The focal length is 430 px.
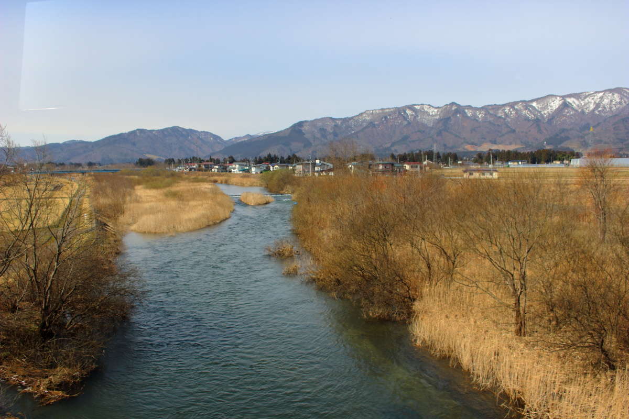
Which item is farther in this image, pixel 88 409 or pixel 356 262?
pixel 356 262

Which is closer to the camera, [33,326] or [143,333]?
[33,326]

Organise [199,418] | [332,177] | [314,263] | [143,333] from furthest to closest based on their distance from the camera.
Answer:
[332,177] > [314,263] > [143,333] > [199,418]

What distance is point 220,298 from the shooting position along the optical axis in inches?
741

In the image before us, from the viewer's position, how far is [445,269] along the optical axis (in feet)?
53.6

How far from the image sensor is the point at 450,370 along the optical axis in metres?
12.0

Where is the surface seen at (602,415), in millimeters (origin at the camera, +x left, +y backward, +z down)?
(-5612, -8336, 4019)

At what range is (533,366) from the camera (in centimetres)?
1040

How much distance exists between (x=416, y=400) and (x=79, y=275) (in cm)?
1055

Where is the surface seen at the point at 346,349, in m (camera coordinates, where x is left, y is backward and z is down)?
(-1.03, -13.84, 4.54)

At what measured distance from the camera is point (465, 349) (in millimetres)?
12164

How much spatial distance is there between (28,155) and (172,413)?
40.4 ft

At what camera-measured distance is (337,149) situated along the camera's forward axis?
67000 millimetres

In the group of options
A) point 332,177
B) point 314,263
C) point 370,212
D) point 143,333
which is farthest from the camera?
point 332,177

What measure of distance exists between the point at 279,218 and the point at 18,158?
101 feet

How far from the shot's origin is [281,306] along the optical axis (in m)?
18.0

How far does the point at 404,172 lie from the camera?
1106 inches

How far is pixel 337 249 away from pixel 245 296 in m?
4.62

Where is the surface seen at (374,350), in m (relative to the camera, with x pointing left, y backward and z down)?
(-1.91, -13.63, 4.48)

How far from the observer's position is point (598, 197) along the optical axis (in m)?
24.5

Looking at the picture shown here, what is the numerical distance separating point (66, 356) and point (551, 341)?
42.2ft

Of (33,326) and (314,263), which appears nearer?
(33,326)

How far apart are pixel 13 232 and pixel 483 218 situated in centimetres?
1463
